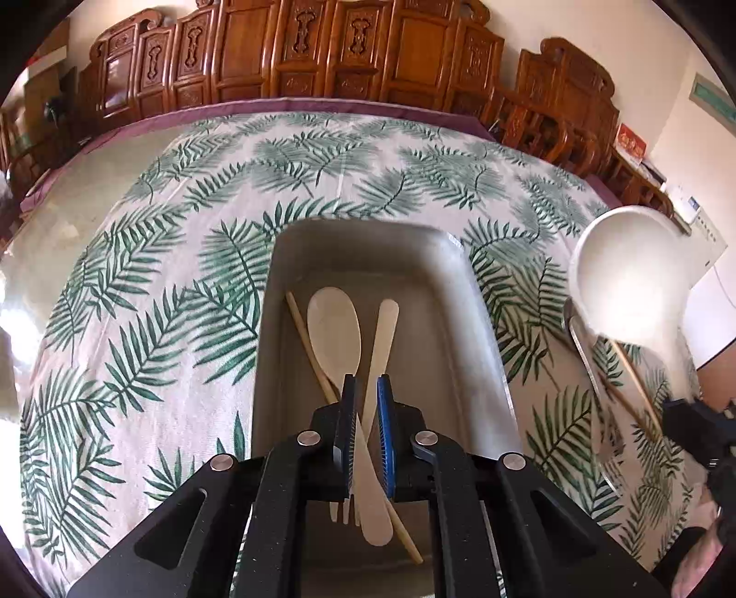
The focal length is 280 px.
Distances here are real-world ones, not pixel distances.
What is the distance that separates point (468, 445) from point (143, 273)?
29.3cm

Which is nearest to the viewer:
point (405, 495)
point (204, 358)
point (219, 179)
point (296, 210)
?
point (405, 495)

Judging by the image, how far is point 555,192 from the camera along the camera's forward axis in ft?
1.37

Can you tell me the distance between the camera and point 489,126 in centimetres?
88.0

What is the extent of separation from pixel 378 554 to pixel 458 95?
1.33 meters

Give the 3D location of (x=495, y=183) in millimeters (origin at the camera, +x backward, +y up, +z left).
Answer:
(-365, 196, -194)

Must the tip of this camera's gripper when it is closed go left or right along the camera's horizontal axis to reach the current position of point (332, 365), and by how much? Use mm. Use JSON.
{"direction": "left", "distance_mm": 21}

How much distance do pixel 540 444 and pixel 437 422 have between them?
8.8 cm

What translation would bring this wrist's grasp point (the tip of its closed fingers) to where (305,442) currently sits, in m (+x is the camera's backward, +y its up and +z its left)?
(0.051, -0.005, 0.019)

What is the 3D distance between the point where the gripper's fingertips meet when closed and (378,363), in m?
0.05

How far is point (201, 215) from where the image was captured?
24.1cm

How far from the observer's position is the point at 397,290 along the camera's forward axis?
215 millimetres

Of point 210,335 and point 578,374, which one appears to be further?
point 578,374

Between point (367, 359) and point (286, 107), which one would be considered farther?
point (286, 107)

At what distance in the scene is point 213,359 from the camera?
0.17 meters

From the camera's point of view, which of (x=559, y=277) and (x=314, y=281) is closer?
(x=314, y=281)

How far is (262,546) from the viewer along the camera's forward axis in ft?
0.13

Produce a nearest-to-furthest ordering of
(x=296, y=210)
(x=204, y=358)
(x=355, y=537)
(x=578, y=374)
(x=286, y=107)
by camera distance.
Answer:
(x=355, y=537), (x=204, y=358), (x=578, y=374), (x=296, y=210), (x=286, y=107)

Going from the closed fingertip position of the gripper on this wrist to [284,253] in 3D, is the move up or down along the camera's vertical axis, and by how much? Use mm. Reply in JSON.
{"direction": "up", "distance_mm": 71}

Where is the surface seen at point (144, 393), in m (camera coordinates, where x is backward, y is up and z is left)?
(-0.143, -0.054, 0.152)

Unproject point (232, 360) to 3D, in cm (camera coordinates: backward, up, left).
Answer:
(-16.9, -3.1, 8.8)

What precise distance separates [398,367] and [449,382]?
0.04 m

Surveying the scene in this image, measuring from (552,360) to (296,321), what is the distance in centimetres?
21.1

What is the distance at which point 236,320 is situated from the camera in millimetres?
186

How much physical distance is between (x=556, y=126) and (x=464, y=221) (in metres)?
0.66

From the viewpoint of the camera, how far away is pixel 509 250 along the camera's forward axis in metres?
0.28

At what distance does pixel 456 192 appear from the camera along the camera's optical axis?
12.75 inches
